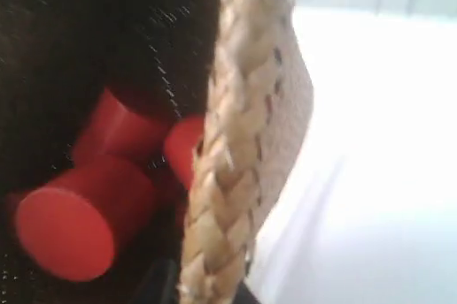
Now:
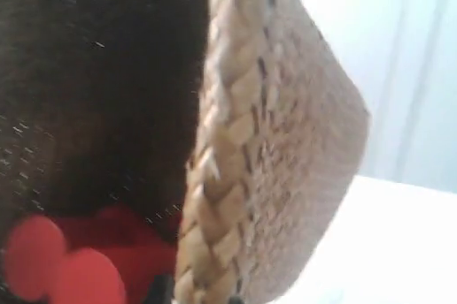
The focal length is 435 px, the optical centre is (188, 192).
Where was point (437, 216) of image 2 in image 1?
[436, 57]
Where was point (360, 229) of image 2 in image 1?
[347, 87]
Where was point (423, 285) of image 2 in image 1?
[421, 141]
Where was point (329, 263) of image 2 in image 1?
[312, 133]
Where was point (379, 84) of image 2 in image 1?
out of view
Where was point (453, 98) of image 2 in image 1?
out of view
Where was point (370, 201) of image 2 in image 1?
[359, 52]
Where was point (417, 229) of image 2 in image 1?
[414, 77]
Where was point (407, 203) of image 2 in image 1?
[402, 47]
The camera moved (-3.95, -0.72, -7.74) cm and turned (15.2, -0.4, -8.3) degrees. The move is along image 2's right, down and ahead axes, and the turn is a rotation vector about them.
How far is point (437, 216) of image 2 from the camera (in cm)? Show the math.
Same point in image 1: (436, 57)
Lens distortion: small
With the camera's turn undone = (436, 57) rotated by (-15.2, 0.4, 8.3) degrees = (440, 212)
Parallax in y = 212 - 216 = -4 px, too small to triangulate
Estimated depth ≈ 60.7 cm
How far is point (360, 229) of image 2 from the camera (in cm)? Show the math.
Same point in image 1: (347, 87)
Lens distortion: small
With the camera's turn undone = (347, 87) rotated by (-15.2, 0.4, 8.3) degrees = (352, 228)
Parallax in x = 352 - 360 = -8 px, too small to triangulate
Estimated depth ≈ 59.8 cm
